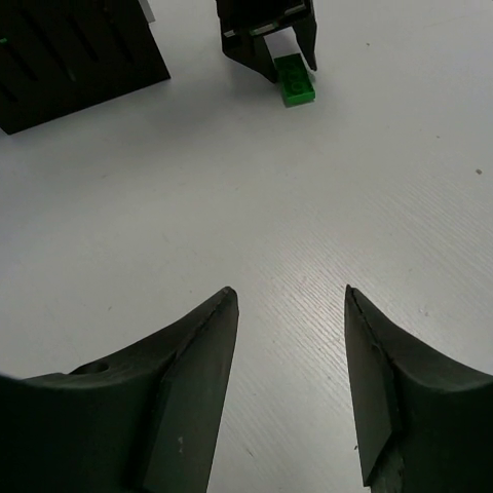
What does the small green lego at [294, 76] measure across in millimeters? 32 mm
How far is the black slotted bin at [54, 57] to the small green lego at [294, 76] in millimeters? 239 mm
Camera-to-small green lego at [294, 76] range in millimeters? 442 mm
